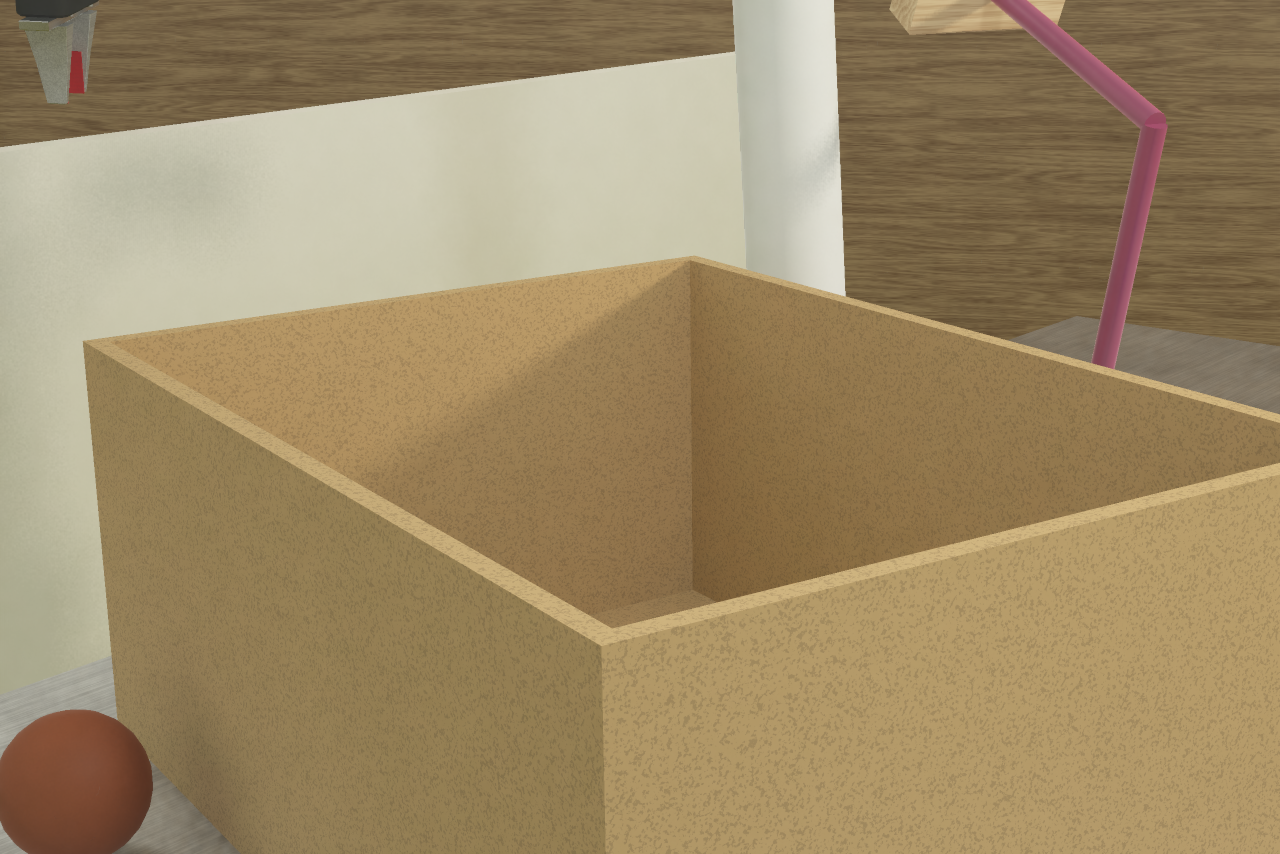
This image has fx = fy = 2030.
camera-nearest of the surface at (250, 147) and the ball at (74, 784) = ball at (74, 784)
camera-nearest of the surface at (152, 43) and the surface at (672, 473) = surface at (672, 473)
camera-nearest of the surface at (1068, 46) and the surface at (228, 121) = surface at (1068, 46)
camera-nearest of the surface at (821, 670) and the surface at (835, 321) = surface at (821, 670)
